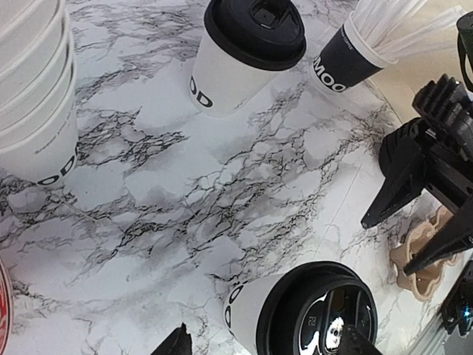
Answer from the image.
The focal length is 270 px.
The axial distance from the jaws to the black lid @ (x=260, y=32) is 14.5 cm.
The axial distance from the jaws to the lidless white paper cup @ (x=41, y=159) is 6.7 cm.
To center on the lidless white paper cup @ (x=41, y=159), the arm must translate left.
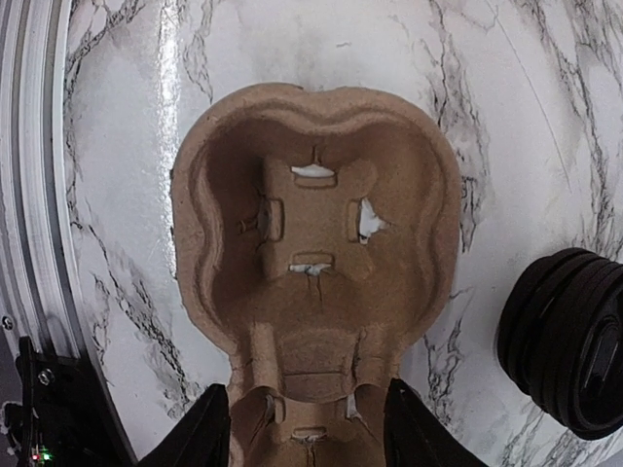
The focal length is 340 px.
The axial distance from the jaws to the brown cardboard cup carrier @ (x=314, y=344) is 3.1 cm.
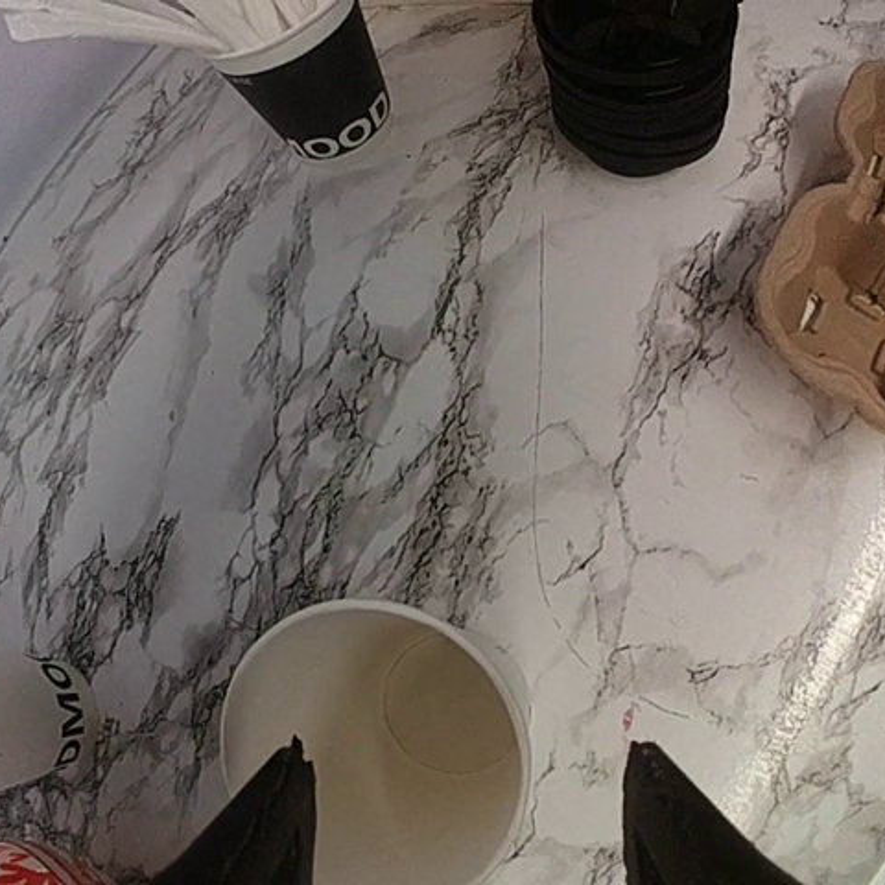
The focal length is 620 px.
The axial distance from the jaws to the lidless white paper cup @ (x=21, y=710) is 9.6 cm.
